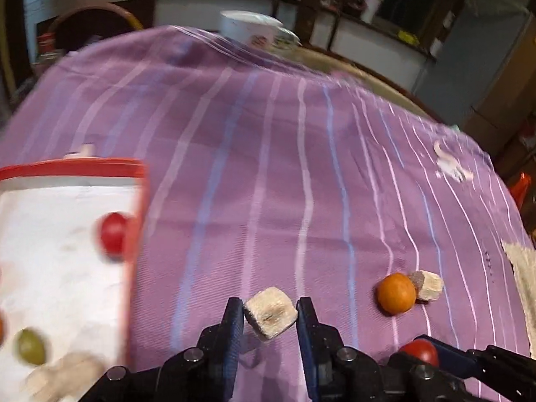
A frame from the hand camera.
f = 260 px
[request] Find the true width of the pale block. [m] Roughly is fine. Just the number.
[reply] 0.02
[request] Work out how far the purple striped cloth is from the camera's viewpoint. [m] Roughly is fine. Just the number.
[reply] 0.24
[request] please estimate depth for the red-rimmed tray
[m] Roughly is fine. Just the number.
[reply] 0.17
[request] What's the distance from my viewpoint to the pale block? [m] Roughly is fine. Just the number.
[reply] 0.11
